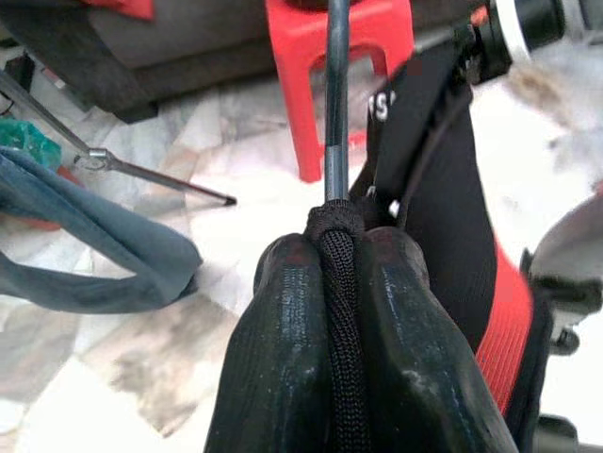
Estimate how far from the lens the spot at (8,378) is.
A. 540 millimeters
B. 894 millimeters
C. 1480 millimeters
=> B
Is the spot at (96,407) or the spot at (527,336) the nearer one?
A. the spot at (96,407)
B. the spot at (527,336)
=> B
camera to the spot at (145,146) distance pls
A. 2213 millimeters
B. 4311 millimeters
C. 1135 millimeters
=> C
Please tell me the depth of the spot at (97,399) as seen from the camera.
A. 3370 millimeters
B. 839 millimeters
C. 419 millimeters
D. 1681 millimeters
=> B
depth of the spot at (293,136)
A. 1746 millimeters
B. 888 millimeters
C. 451 millimeters
=> B
Checking: how far is the spot at (133,245) from my camera right now?
A. 1828 millimeters
B. 1044 millimeters
C. 596 millimeters
=> C
how far is the spot at (145,146) from the spot at (133,245) in real life
A. 637 millimeters
B. 283 millimeters
C. 956 millimeters
D. 425 millimeters
=> A
Can you measure the spot at (97,399) to the spot at (96,407)?
=> 15 millimeters
